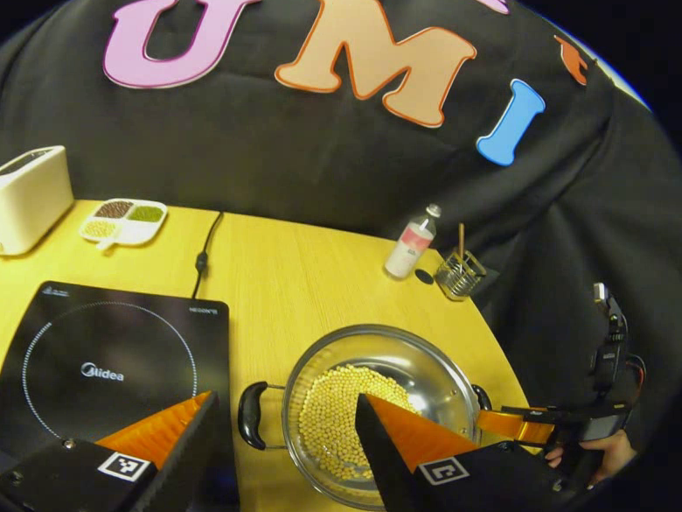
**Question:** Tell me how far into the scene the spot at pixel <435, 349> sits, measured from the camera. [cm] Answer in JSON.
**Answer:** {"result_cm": 34.6}

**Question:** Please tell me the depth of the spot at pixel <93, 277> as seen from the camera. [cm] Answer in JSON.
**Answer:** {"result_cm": 29.1}

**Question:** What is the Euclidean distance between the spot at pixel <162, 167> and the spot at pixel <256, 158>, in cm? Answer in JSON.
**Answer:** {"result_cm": 19.2}

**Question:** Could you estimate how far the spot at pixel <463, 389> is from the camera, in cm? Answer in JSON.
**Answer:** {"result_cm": 31.3}

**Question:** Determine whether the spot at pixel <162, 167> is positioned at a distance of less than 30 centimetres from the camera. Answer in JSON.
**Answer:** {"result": false}

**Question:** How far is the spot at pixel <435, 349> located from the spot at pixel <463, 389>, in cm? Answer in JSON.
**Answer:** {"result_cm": 7.7}

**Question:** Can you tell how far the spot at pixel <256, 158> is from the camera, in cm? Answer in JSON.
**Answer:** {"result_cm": 49.3}

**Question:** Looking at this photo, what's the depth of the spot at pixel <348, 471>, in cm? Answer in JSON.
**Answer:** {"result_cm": 20.8}

